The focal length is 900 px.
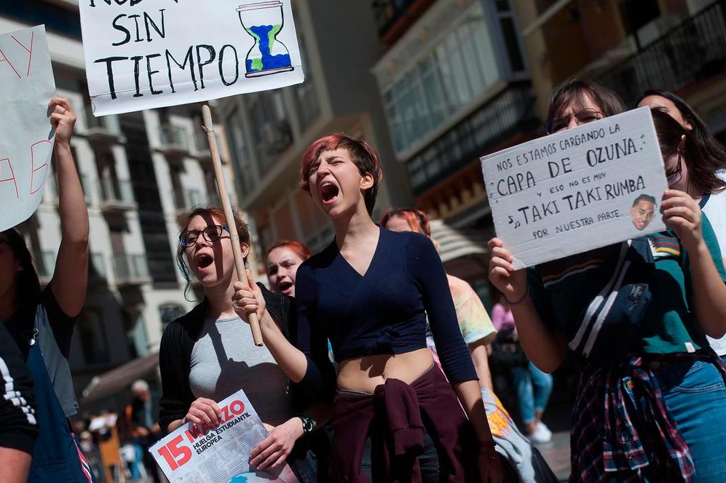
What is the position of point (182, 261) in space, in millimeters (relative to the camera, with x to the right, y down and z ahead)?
(-756, 84, 3767)

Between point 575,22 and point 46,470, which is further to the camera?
point 575,22

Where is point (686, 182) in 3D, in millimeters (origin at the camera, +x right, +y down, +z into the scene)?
(1145, -210, 3203)

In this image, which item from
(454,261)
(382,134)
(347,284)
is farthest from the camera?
(382,134)

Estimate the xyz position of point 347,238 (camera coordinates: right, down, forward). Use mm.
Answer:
(-54, -9, 3205)

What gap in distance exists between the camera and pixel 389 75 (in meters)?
23.3

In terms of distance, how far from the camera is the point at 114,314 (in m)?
39.5

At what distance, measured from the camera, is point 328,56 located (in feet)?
80.6

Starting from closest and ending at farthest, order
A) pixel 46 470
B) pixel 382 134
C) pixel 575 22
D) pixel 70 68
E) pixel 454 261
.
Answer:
pixel 46 470
pixel 454 261
pixel 575 22
pixel 382 134
pixel 70 68

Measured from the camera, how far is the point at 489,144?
19.4 m

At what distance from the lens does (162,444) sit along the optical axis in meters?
3.15

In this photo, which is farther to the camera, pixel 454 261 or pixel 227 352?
pixel 454 261

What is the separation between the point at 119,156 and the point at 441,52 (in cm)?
2398

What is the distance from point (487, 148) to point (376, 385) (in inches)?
669

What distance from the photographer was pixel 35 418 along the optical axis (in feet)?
7.16

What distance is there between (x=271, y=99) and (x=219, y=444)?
26.1 m

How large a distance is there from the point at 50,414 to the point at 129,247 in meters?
39.5

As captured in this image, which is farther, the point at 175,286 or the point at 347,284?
the point at 175,286

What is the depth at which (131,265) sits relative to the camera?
40.1 m

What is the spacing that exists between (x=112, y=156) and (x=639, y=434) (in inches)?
1588

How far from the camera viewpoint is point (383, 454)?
113 inches

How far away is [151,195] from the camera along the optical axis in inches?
1664

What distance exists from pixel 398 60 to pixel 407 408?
2052 cm
